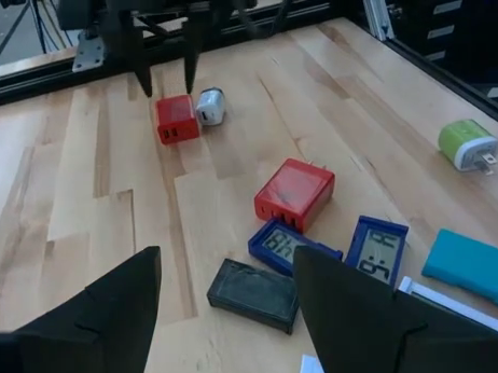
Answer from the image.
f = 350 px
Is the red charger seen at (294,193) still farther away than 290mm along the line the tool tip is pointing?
No.

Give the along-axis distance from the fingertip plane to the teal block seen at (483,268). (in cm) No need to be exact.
10cm.

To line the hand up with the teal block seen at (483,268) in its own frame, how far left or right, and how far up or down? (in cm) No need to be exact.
17cm to the right, 6cm down.

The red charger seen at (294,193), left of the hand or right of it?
Right.

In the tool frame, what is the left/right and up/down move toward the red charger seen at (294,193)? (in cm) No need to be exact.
7cm to the right, 4cm down.

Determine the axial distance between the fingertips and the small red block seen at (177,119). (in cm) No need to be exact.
30cm.

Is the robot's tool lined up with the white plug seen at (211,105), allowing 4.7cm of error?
Yes.

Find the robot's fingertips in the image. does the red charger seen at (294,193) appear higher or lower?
Higher.

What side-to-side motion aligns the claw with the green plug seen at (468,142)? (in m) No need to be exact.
0.21m to the right.

